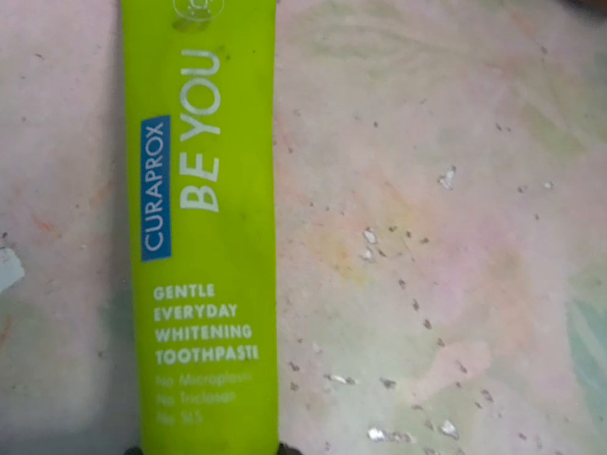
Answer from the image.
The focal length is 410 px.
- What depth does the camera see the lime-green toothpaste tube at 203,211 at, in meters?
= 0.084
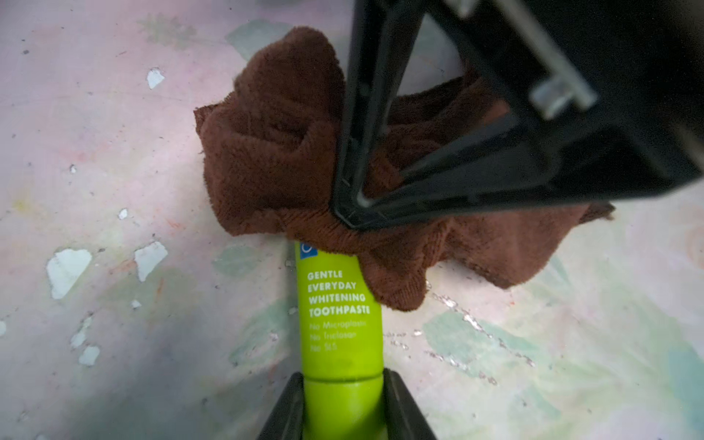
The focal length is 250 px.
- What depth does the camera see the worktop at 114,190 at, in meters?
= 0.116
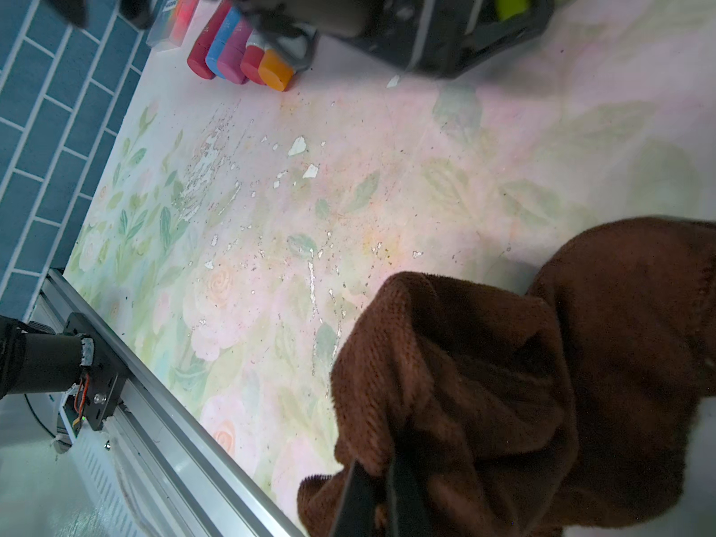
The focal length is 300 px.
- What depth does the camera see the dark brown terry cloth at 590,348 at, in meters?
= 0.124
